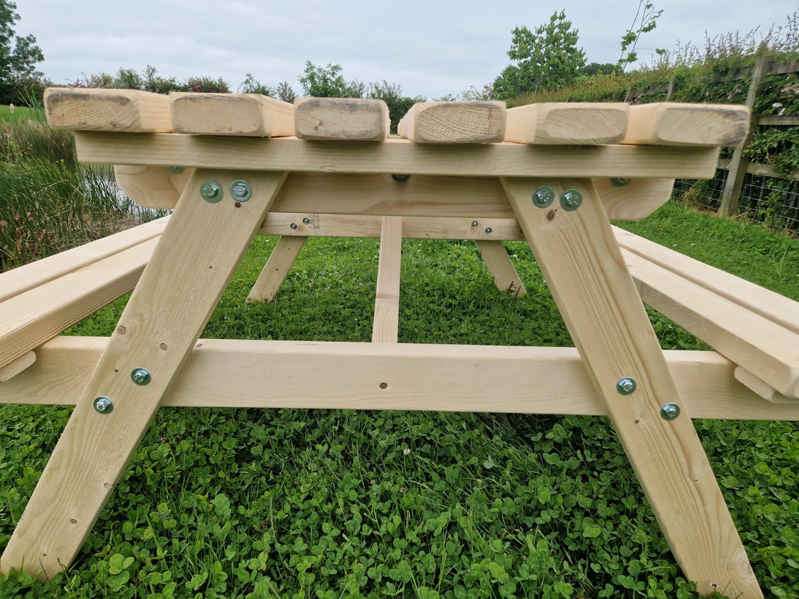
Give me the range from the camera to the fence post near (739, 150).
A) 8949 millimeters B) 2953 millimeters C) 6184 millimeters D) 4273 millimeters

D

If you measured from the camera, would the point at (523, 152) or the point at (442, 377) be closer?
A) the point at (523, 152) B) the point at (442, 377)

A

Check whether the distance from the camera to the point at (613, 266) is below 2000 millimeters.
A) Yes B) No

A

Is the point at (332, 125) more than 410 millimeters from where the picture was taken?
A) Yes B) No

A

Measure the straight-line distance from the fence post near (739, 150) to the point at (523, 152).
A) 4223 millimeters B) 2212 millimeters

A

How much is the distance from the point at (613, 266) to the point at (332, 125)?
A) 529 millimeters B) 335 millimeters

A

